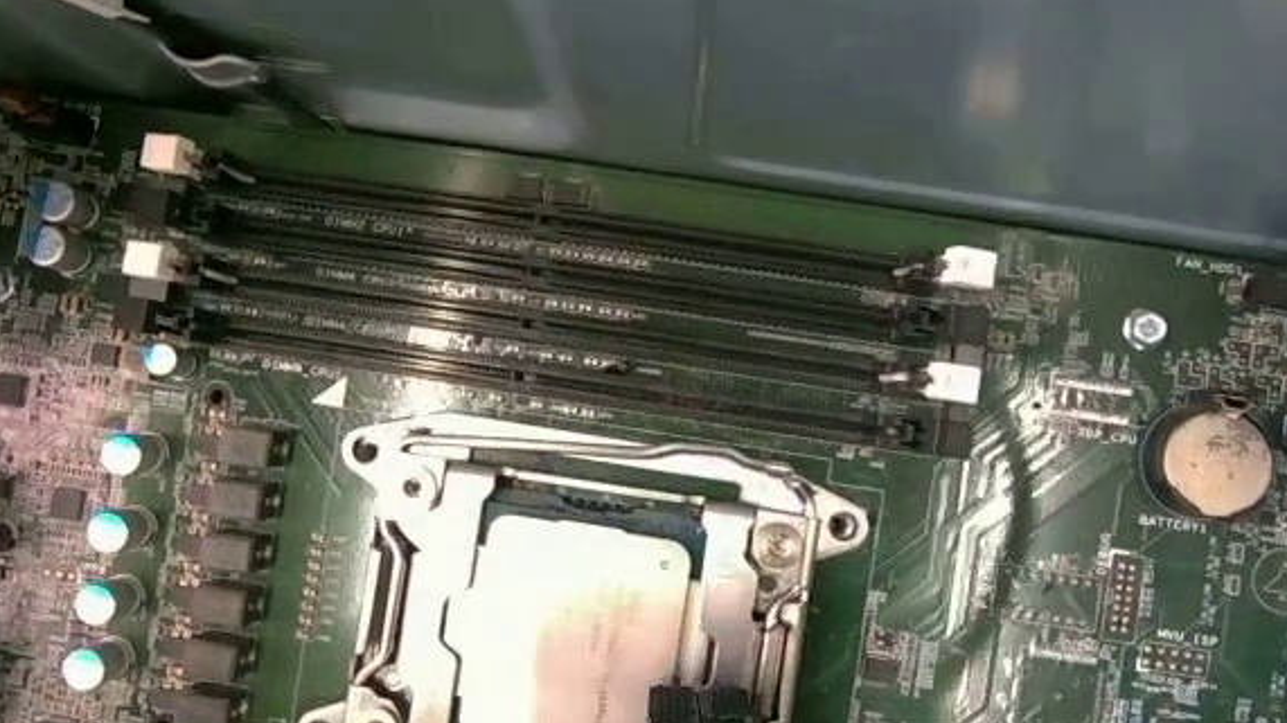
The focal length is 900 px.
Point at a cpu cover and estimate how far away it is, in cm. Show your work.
Position in the image: (424, 532)
Edges: (364, 593), (800, 651)
Size in pixels = sqrt((800 - 364)**2 + (651 - 593)**2) = 440 px
Actual size ~ 8.3 cm
Distance from the camera = focal length * actual size / size in pixels = 900 * 8.3 / 440 = 17.0 cm
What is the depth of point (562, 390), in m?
0.17
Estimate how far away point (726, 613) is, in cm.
16.5
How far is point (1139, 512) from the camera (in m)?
0.17
